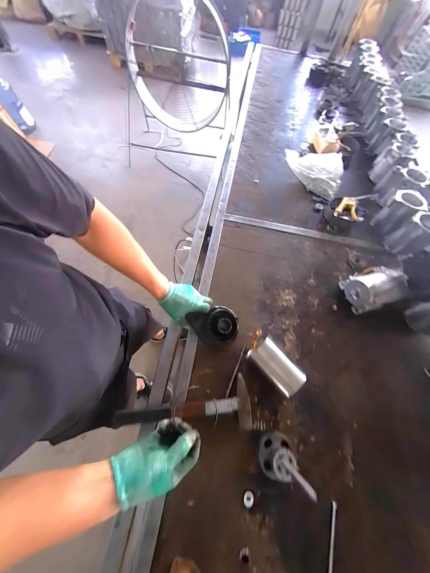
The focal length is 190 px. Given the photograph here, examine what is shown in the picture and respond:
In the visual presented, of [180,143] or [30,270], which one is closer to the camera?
[30,270]

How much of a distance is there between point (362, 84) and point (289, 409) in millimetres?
1781

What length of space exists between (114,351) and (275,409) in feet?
1.464

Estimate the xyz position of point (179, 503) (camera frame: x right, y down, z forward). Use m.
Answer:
(-0.079, 0.488, 0.425)

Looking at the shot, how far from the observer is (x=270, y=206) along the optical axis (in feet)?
2.665

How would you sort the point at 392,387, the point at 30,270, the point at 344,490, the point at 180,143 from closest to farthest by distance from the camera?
the point at 30,270 < the point at 344,490 < the point at 392,387 < the point at 180,143

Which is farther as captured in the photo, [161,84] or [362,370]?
[161,84]

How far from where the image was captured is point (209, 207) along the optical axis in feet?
2.523

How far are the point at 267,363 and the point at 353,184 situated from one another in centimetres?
102.4

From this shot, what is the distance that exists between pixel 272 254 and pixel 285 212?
229 millimetres

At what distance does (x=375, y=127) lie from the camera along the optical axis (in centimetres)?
97.8

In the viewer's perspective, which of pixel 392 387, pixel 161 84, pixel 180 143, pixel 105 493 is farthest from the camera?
pixel 180 143

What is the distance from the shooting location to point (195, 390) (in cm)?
51.2

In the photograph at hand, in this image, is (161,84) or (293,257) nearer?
(293,257)

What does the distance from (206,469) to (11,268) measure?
0.562 meters

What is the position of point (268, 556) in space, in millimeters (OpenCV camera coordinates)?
(112, 571, 401)

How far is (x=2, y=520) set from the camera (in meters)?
0.233

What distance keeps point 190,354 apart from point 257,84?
5.499ft

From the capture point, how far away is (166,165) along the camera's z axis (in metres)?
2.038

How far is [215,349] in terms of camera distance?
1.880 feet

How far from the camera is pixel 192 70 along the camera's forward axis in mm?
1439

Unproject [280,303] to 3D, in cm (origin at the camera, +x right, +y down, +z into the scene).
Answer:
(22.1, 5.6, 64.0)

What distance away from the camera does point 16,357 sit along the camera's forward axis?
0.598ft
